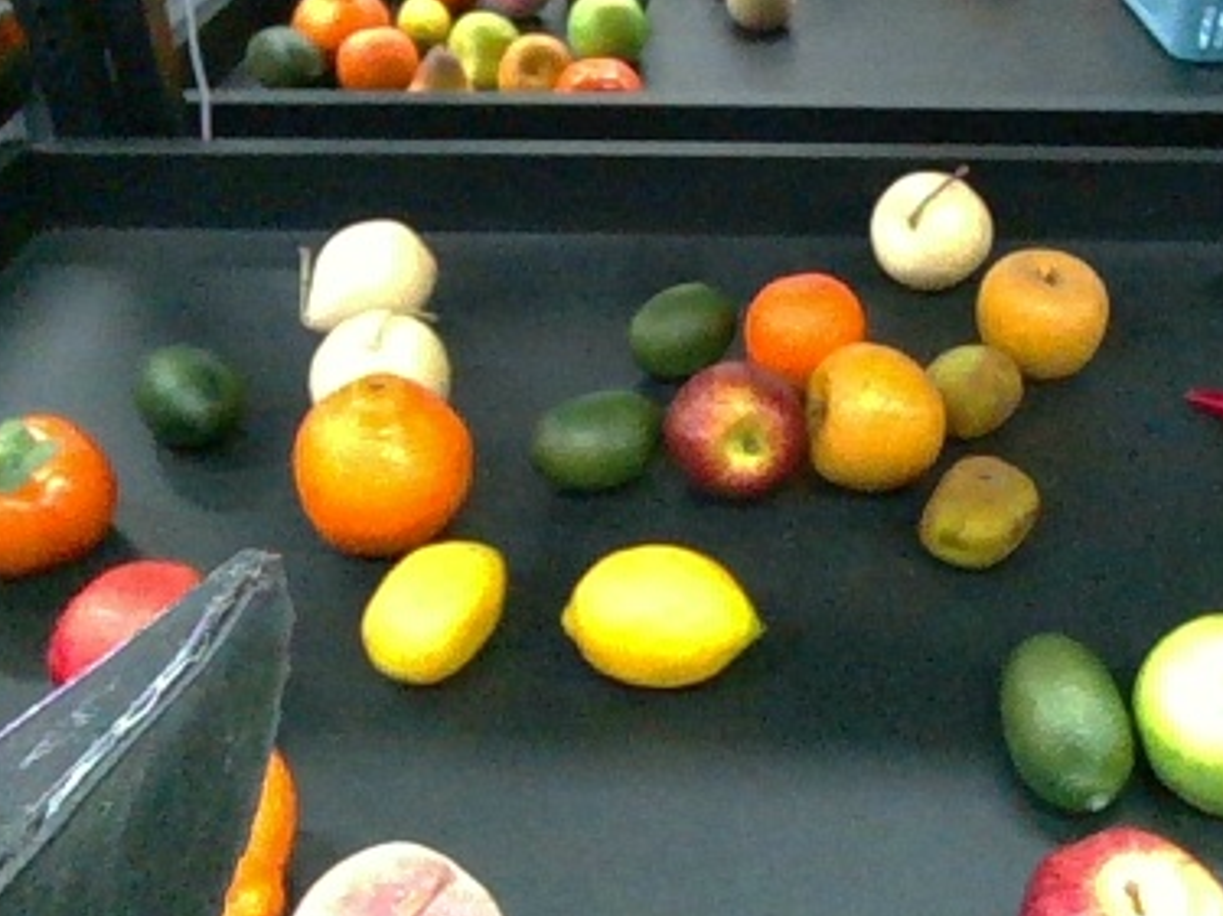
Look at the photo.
Q: To list the big orange seen at (386,458) ahead of the lemon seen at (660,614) when naming things across the image from one edge to the other, which edge, left or right, do you begin at?
A: left
Q: If the image is cropped to the columns between its right edge and the big orange seen at (386,458)'s center, is the lemon's center inside the crop?
A: yes
Q: If you scatter-plot the objects' pixel coordinates on matplotlib's default y-up axes without inverting them, which of the big orange seen at (386,458) or the lemon is plotted higher?
A: the lemon
